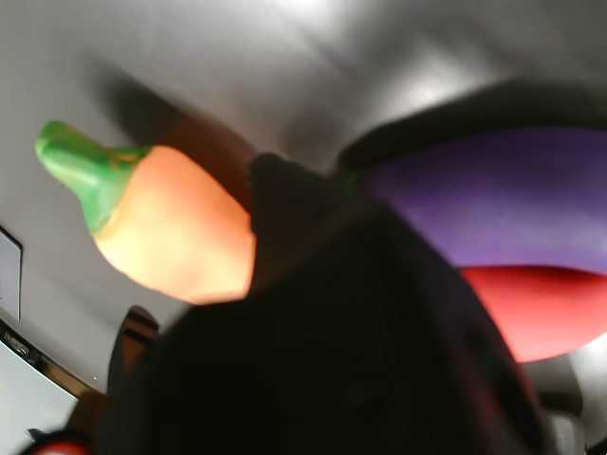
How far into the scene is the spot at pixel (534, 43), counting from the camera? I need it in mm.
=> That's 85mm.
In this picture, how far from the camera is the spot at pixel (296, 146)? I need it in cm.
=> Approximately 12.8cm.
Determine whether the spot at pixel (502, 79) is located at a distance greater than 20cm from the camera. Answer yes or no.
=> no
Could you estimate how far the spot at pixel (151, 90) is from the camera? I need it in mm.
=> Depth: 125mm.
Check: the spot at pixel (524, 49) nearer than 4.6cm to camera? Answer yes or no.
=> no
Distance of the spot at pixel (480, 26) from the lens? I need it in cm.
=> Looks like 8.7cm.
